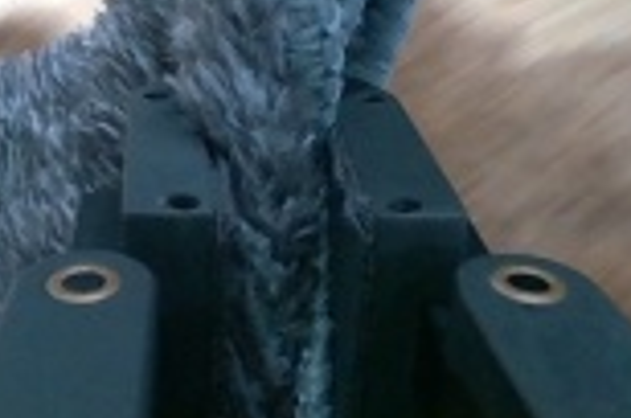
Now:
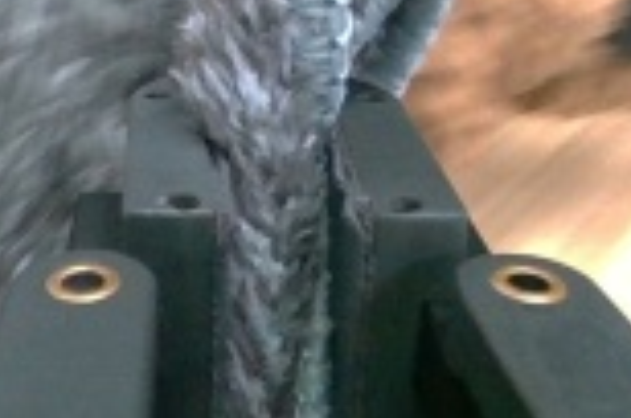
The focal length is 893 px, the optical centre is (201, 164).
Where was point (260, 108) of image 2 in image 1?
moved
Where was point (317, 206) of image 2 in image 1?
moved
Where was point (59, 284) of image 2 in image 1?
on the gripper
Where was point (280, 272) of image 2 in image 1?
moved
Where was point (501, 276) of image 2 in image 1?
on the gripper
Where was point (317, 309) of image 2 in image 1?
moved
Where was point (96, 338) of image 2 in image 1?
on the gripper
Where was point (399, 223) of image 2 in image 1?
on the gripper
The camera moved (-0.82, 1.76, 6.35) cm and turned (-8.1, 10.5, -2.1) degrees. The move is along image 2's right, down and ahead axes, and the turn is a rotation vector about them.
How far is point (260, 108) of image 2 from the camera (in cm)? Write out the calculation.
Same point in image 1: it moved, so can't triangulate
Depth ≈ 9.8 cm
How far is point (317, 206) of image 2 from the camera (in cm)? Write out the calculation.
Same point in image 1: it moved, so can't triangulate
Depth ≈ 9.6 cm
